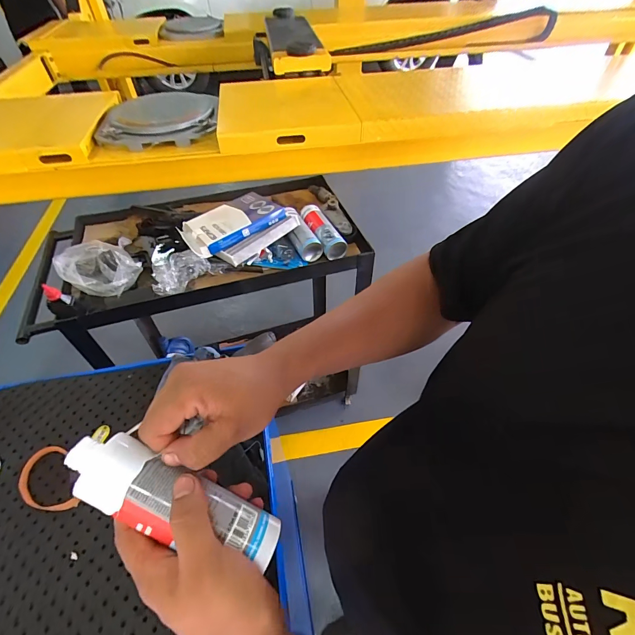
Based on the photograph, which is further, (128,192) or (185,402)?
(128,192)

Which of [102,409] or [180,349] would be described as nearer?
[102,409]

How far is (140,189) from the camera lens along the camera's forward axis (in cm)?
115.1

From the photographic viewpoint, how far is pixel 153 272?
87.8 centimetres

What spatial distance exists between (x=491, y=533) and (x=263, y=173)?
114.5 centimetres

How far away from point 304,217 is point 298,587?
1172 millimetres

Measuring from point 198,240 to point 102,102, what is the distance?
975 mm

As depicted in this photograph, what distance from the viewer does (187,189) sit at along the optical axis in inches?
46.17

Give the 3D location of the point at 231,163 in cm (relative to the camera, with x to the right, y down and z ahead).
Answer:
(-27.2, -49.0, 109.8)

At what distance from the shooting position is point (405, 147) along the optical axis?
111.0cm

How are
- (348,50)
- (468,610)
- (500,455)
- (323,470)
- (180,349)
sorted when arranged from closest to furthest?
(468,610)
(500,455)
(323,470)
(180,349)
(348,50)

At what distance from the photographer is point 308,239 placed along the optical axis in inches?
36.36

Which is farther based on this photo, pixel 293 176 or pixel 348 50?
pixel 348 50

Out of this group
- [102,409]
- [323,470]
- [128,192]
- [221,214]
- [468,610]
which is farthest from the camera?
[323,470]

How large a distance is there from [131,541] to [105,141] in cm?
118.5

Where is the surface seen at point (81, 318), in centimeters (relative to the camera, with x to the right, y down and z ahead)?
(-55.6, 0.2, 81.5)

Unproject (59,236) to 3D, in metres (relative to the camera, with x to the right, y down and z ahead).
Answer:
(-0.781, -0.246, 1.049)

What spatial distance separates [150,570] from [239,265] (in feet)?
2.438

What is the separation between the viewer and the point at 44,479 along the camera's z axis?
1.510ft

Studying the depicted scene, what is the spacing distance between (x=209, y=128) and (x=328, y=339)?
104.2 centimetres

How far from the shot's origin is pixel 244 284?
2.935ft

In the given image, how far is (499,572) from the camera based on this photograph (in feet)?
1.130

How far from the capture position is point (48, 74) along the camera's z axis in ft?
6.350
